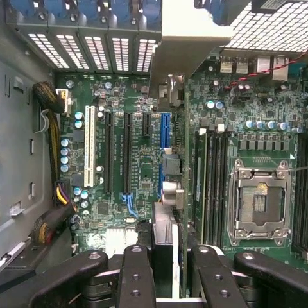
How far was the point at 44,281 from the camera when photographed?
3.35 inches

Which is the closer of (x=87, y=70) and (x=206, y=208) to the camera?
(x=87, y=70)

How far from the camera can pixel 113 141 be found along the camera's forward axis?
279 millimetres

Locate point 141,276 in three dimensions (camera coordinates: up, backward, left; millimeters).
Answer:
(-42, -86, 4)

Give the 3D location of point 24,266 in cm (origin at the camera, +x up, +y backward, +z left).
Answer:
(-7.7, -16.8, 8.8)

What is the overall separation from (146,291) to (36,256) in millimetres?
140

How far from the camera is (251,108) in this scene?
0.295 meters

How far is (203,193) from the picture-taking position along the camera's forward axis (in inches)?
11.32

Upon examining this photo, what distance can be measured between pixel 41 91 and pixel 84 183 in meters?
0.107

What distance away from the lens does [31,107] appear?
0.708 feet

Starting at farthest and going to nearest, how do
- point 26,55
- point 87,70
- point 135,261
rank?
point 87,70 > point 26,55 > point 135,261

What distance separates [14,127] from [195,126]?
0.184 m

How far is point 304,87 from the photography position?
30.0cm

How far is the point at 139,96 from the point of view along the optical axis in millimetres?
282

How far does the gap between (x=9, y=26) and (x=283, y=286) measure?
213 millimetres

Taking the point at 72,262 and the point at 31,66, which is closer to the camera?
the point at 72,262

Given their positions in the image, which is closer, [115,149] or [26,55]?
[26,55]

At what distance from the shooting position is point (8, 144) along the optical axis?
0.578 feet

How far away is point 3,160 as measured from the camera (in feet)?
0.552

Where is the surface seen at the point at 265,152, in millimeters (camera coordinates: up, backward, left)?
(2, -297, -131)

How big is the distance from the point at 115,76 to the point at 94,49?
0.236 ft

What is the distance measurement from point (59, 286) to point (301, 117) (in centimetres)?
31.3

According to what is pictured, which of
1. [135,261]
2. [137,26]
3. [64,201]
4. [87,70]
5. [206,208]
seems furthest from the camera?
[206,208]
